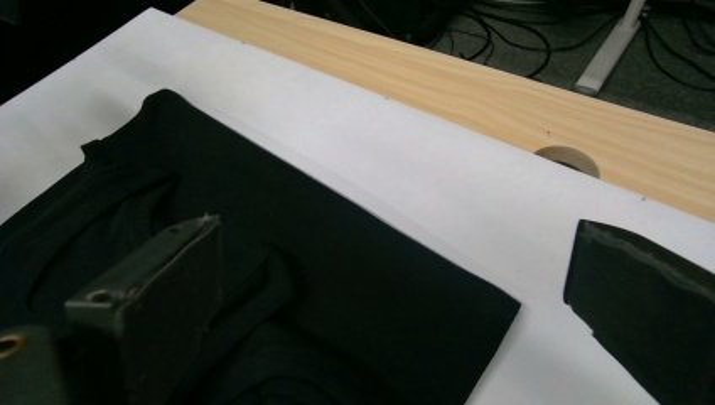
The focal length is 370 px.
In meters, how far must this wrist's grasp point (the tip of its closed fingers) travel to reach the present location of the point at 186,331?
0.062

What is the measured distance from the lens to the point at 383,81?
36.3cm

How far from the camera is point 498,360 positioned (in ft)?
0.627

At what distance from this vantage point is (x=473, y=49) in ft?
4.589

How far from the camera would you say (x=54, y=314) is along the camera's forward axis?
0.253 meters

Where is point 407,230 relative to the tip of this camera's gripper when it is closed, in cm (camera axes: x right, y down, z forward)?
(2.4, 1.2, 13.1)

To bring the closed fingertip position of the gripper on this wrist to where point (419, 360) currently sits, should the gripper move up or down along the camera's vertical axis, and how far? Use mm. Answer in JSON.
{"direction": "down", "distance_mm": 77}

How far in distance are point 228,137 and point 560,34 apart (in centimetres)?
146.1

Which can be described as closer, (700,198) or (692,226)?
(692,226)

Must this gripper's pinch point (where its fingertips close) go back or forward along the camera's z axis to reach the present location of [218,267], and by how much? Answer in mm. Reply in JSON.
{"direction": "back", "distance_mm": 29}

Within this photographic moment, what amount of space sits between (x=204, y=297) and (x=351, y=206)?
17.8 centimetres

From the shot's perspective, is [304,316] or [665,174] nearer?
[304,316]

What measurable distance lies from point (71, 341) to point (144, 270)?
1.4cm

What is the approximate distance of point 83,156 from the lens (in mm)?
348

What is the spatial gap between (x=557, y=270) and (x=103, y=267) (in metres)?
0.307

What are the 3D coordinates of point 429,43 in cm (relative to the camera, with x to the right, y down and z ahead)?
(28.9, -64.1, 146.9)

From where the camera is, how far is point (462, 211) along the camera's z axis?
243 mm

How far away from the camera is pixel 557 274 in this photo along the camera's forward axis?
21.0cm

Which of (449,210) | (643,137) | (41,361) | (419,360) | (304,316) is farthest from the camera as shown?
(643,137)

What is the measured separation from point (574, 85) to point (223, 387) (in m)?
1.335

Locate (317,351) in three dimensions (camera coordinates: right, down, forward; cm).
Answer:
(-2.2, 8.4, 20.7)

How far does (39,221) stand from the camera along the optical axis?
306 mm

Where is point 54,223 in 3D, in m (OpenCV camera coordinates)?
(-0.253, 0.018, 0.304)

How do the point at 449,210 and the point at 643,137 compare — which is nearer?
the point at 449,210

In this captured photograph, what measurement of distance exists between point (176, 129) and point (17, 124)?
218mm

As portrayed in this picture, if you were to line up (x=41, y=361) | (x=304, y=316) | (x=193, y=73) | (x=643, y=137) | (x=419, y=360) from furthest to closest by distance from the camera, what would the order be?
(x=193, y=73)
(x=643, y=137)
(x=304, y=316)
(x=419, y=360)
(x=41, y=361)

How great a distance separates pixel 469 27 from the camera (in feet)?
4.827
